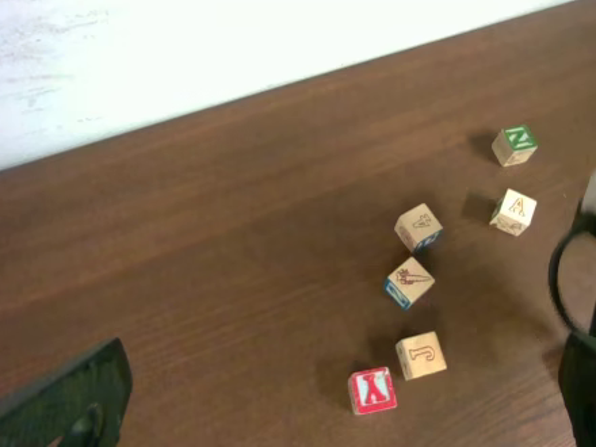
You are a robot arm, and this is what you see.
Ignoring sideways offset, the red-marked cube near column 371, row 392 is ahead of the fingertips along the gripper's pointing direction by 16.9 cm.
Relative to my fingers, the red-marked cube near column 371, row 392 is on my right.
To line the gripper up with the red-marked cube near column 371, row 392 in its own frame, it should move 1.9 cm right and 20.7 cm down.
